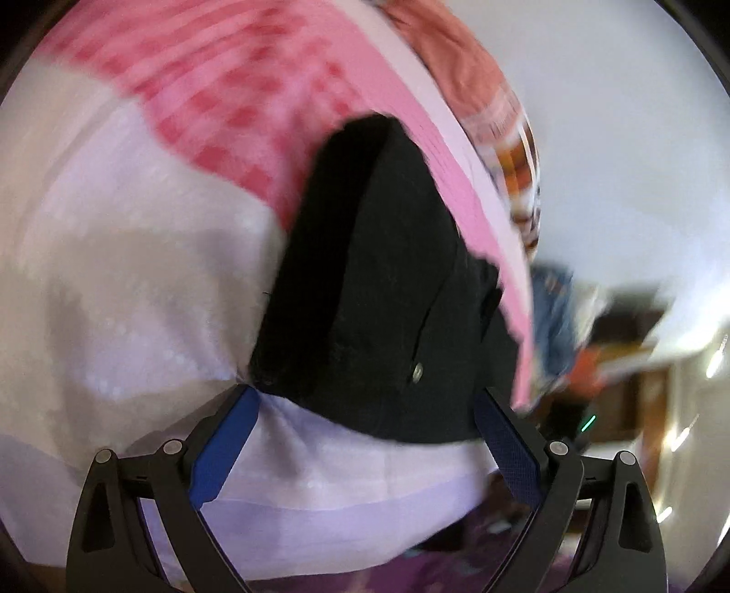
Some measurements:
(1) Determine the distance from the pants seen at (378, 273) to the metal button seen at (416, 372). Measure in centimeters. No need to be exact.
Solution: 8
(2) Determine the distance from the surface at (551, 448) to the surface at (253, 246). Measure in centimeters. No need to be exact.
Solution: 13
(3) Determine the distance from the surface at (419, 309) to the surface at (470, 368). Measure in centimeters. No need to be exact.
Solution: 15
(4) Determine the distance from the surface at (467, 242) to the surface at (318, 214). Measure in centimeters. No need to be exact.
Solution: 27
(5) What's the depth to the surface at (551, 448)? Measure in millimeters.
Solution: 61
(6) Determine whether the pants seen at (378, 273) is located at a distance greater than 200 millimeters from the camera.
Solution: no
